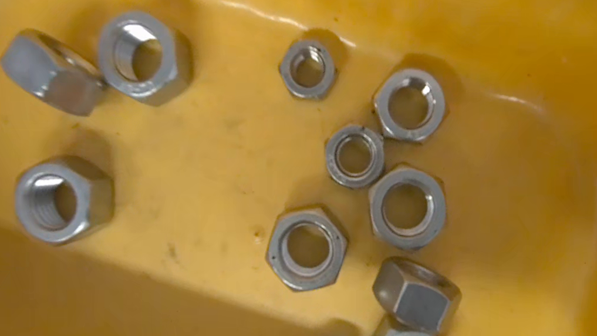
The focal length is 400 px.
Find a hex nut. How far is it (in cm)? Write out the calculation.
Pixel: (417, 294)
Opposite edges: (376, 276), (450, 313)
Size in pixels = √((450 - 376)² + (313 - 276)²) = 83 px
Real size ≈ 2.5 cm
Depth = focal length · real size / size in pixels = 400 · 2.5 / 83 = 12.0 cm
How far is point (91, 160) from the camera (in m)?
0.132
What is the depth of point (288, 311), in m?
0.134
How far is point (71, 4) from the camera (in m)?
0.128
